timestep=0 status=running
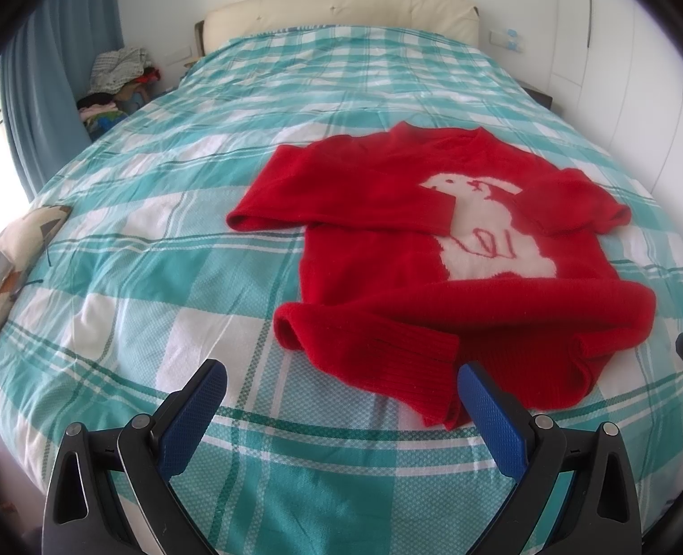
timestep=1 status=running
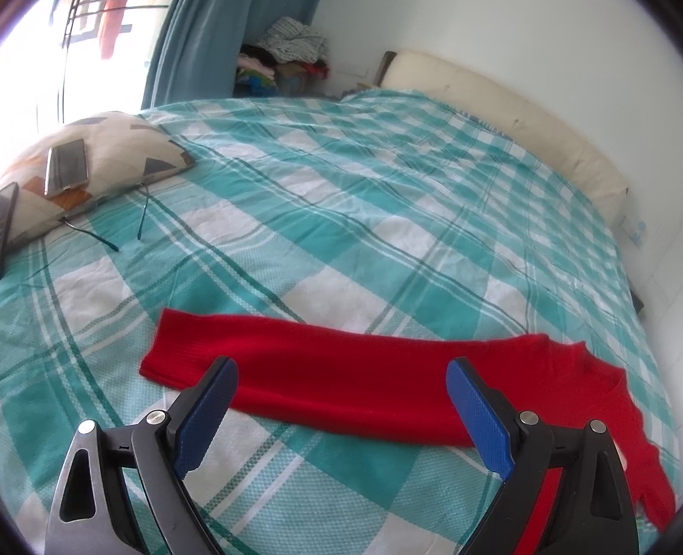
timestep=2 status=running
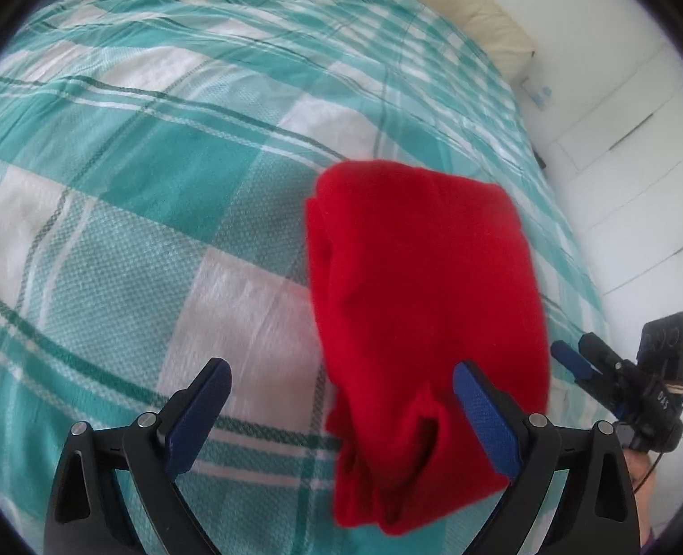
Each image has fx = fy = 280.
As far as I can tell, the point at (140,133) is 4.7 inches from the camera.
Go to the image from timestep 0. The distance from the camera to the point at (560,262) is 8.3 inches.
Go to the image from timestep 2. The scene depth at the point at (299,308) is 5.4 inches.
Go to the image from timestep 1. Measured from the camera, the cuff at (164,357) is 6.9 inches away.
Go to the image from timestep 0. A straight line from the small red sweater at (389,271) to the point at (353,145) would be 8.4 inches long.
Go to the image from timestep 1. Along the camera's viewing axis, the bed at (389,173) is 22.4 inches out.
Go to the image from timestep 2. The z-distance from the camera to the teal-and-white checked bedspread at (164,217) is 4.5 inches.
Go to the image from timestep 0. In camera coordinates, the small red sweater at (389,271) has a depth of 8.6 inches.
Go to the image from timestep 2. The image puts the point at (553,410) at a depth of 8.7 inches.
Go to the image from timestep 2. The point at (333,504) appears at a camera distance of 4.1 inches.
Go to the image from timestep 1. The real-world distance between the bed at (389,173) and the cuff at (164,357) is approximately 21.4 inches.
